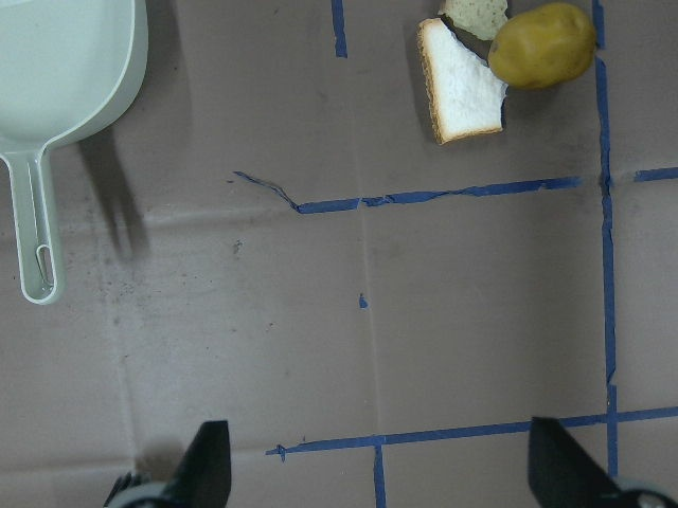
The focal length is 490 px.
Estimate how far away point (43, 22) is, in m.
0.448
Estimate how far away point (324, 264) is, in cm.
47.6
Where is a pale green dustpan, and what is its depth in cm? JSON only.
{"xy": [71, 53], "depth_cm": 45.1}
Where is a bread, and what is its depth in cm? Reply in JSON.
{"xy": [467, 94], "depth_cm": 44.1}
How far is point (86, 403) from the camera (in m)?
0.492
